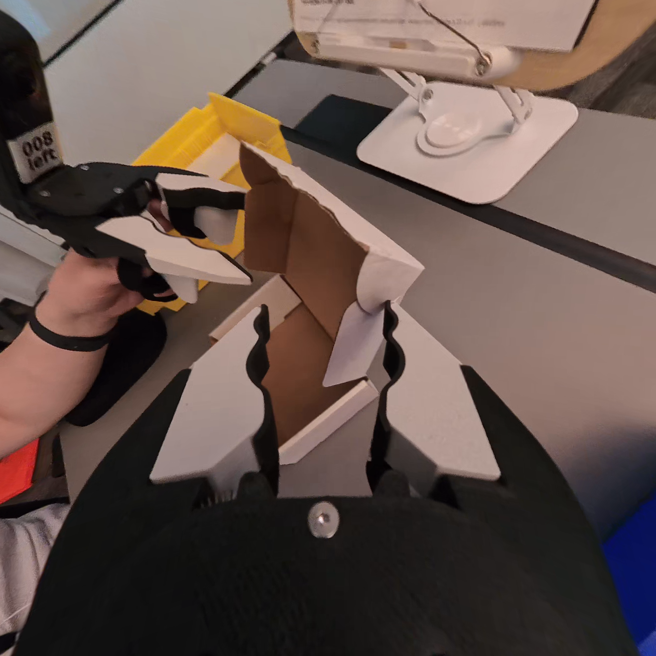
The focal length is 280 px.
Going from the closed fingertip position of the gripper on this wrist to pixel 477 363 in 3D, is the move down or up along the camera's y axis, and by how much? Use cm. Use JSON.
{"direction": "down", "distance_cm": 4.5}

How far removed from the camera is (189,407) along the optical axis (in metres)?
0.077

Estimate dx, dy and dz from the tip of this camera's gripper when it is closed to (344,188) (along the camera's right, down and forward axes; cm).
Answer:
(2.5, -18.7, 24.1)

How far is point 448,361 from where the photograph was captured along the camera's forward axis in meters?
0.093

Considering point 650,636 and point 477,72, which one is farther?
point 477,72

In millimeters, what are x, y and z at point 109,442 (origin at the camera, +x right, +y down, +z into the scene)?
(-283, 149, 357)

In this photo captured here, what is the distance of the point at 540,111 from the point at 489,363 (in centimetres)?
31.6

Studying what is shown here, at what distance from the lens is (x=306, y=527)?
0.050 metres

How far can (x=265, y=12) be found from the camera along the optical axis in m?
2.263

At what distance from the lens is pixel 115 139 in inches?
83.41

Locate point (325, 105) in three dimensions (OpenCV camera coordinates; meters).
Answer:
(-0.005, -0.402, 0.497)

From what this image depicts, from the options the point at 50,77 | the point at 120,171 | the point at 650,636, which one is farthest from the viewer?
the point at 50,77

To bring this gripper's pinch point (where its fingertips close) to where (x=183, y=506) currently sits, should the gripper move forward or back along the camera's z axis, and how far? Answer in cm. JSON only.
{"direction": "back", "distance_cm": 9.8}

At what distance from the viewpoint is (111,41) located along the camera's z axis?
1.854 m

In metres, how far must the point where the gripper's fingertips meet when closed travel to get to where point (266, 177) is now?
0.113

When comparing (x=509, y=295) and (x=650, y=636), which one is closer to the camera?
(x=650, y=636)

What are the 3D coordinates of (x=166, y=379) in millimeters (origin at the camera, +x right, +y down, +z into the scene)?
(-216, 69, 368)

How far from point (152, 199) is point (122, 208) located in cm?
4.3

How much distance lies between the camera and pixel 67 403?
0.350m

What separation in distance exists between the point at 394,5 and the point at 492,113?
0.195 metres

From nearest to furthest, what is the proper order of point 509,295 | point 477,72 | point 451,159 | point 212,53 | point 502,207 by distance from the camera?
point 477,72 < point 509,295 < point 502,207 < point 451,159 < point 212,53

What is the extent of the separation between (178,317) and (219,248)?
12.1cm

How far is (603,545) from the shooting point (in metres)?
0.177

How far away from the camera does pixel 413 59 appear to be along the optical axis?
0.220m

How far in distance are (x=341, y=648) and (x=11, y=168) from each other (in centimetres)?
27.9

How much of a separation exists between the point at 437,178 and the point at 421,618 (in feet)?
1.293

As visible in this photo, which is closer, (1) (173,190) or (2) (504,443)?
(2) (504,443)
